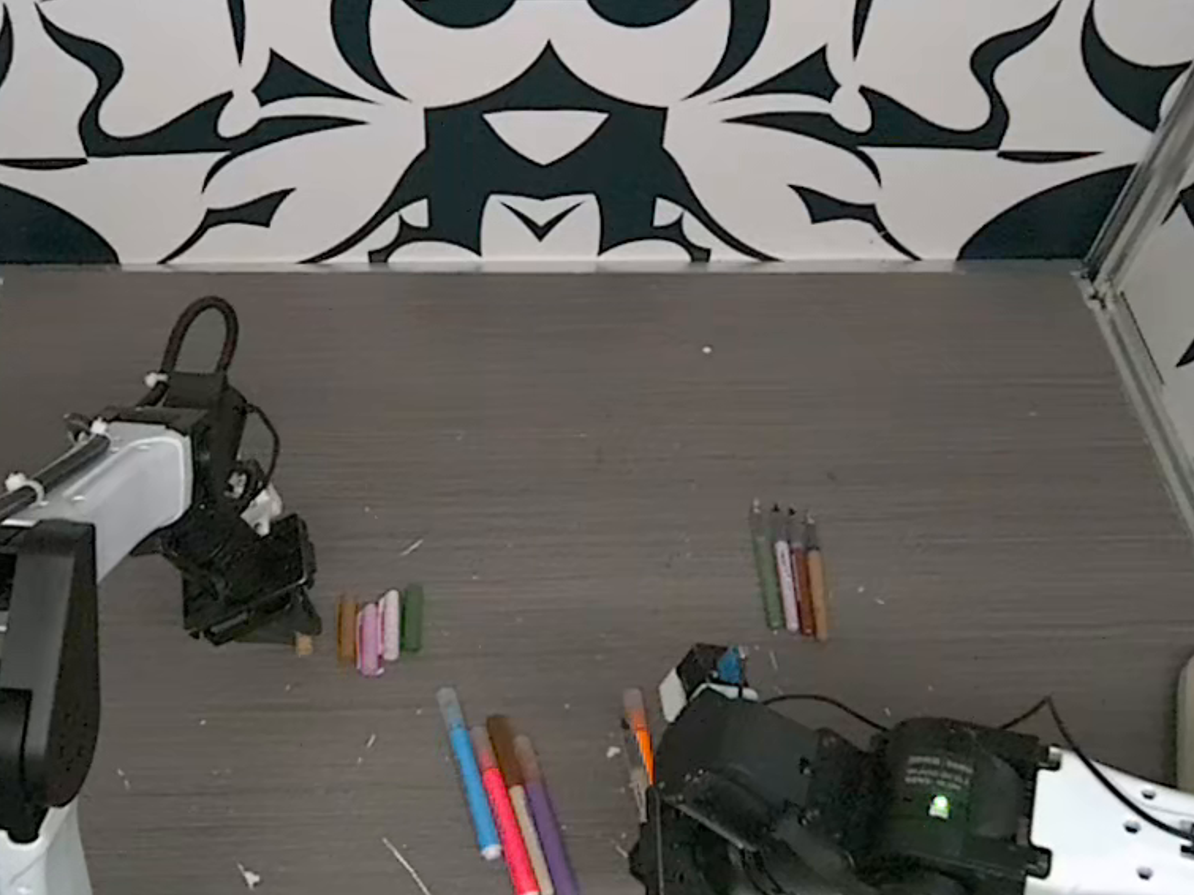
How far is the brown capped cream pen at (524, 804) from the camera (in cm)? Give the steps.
True span ~ 13.4 cm
Edge pixels: (496, 714), (553, 894)
Span in pixels = sqrt((553 - 496)**2 + (894 - 714)**2) = 189 px
Focal length ~ 1200 px
Depth = focal length * true span / span in pixels = 1200 * 13.4 / 189 = 85.1 cm
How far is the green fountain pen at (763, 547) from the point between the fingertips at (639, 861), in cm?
34.8
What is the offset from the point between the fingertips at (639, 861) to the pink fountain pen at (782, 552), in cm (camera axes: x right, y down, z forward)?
15.3, -15.4, 27.0
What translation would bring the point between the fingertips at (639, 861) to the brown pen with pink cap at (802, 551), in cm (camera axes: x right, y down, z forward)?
17.2, -15.5, 27.5
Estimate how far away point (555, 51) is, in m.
1.091
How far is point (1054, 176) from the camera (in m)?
1.195
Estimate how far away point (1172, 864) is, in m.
0.474
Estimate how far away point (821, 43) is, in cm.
109.0
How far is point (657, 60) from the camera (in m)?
1.095
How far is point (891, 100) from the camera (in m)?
1.131
